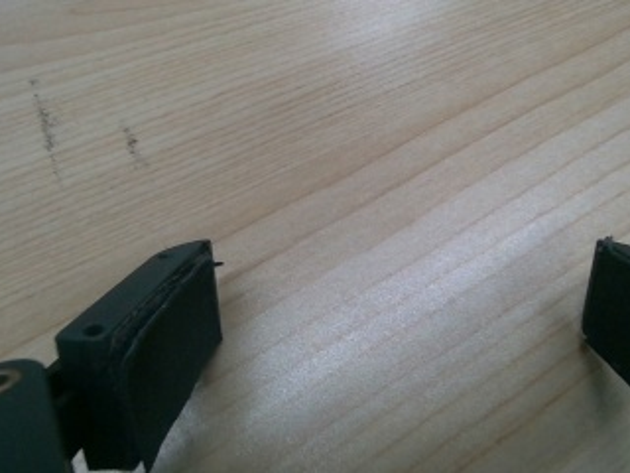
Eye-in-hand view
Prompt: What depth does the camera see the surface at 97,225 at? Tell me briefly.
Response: 11.8 cm from the camera.

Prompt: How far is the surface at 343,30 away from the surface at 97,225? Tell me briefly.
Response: Just about 9.6 cm.

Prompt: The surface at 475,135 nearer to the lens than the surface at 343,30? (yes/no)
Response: yes

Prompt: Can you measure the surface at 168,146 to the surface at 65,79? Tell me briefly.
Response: I'd say 4.5 cm.

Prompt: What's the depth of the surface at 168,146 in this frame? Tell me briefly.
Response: It's 12.7 cm away.

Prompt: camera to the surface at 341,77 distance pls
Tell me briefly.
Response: 13.3 cm from the camera.

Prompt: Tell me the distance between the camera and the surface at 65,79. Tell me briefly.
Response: It's about 14.0 cm away.

